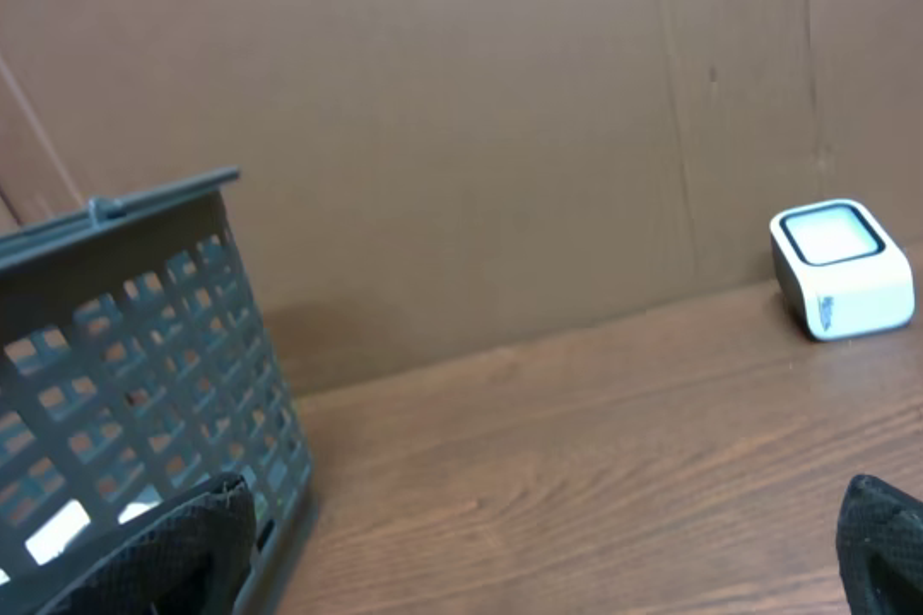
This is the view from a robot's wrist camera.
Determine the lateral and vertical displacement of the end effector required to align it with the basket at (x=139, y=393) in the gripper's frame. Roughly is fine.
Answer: Left: 208mm, down: 93mm
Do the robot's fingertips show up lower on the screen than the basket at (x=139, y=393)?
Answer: Yes
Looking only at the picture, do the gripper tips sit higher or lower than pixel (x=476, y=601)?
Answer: Higher
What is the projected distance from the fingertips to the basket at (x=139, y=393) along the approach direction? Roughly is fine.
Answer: 167mm
